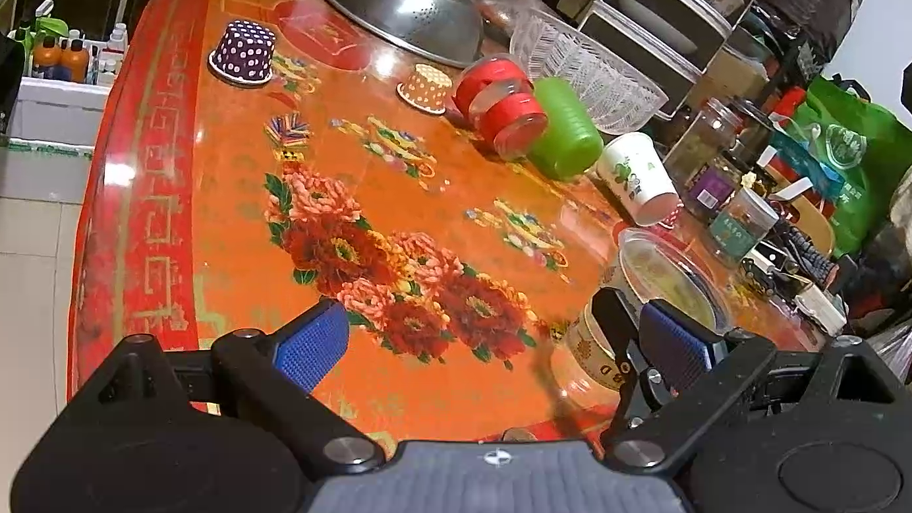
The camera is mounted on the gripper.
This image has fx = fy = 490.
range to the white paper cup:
468 mm
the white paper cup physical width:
56 mm
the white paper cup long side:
93 mm
